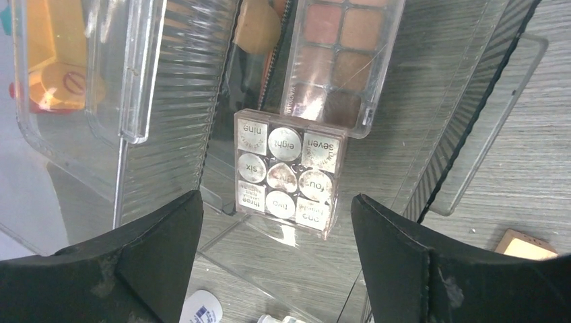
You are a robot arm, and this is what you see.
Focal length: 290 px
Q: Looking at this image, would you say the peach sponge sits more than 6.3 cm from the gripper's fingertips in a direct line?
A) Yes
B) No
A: A)
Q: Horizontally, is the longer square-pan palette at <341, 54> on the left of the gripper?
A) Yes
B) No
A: B)
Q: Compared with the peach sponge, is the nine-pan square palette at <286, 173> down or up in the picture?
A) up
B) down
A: B)
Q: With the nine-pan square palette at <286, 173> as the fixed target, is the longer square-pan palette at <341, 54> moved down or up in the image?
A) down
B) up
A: A)
